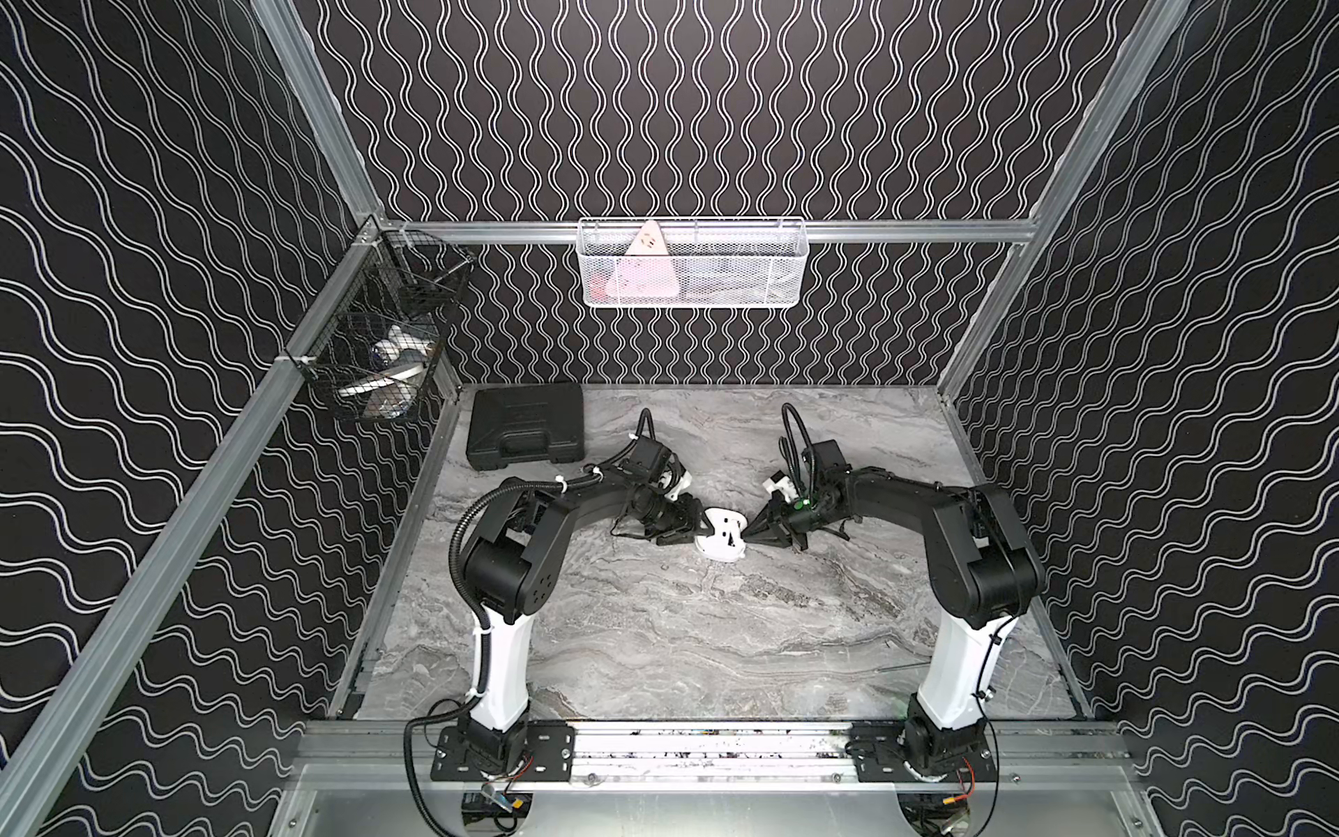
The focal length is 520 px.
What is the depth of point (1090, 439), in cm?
83.1
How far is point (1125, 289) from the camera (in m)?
0.772
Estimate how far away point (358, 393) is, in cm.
75.9
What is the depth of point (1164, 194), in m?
0.714
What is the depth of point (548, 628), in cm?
88.1
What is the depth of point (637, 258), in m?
0.928
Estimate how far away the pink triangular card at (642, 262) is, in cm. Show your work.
Edge pixels: (642, 225), (642, 298)
Real size ≈ 12.2 cm
Size in pixels = 298 - 225 = 73 px
Distance from the camera = focal length × real size / size in pixels = 520 × 12.2 / 73 = 86.9 cm
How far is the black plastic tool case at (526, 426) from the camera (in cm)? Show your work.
Edge pixels: (467, 430), (584, 422)
Real size ≈ 24.1 cm
Size in pixels = √((584 - 467)² + (430 - 422)²) = 117 px
Distance from the camera = focal length × real size / size in pixels = 520 × 24.1 / 117 = 107.1 cm
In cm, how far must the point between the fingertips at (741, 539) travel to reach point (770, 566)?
7.7
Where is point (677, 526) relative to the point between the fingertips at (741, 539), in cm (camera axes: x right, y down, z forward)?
-11.6, -3.3, -6.5
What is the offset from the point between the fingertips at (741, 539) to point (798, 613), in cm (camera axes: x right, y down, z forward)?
9.3, 12.0, -4.0
